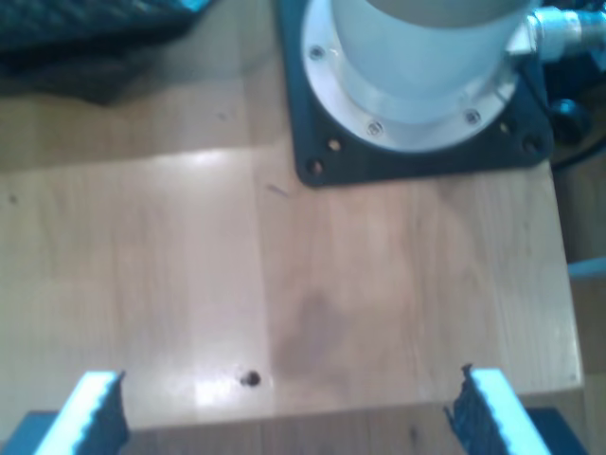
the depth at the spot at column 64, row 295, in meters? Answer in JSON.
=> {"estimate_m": 0.331}
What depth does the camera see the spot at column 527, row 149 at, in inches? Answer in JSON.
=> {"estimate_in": 12.7}
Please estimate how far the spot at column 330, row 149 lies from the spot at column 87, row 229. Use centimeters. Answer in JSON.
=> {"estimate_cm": 14.8}
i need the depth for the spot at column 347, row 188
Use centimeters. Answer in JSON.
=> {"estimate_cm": 33.2}
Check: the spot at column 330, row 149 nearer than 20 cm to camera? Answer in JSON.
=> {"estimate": false}
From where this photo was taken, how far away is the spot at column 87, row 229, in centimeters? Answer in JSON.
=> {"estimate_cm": 33.5}
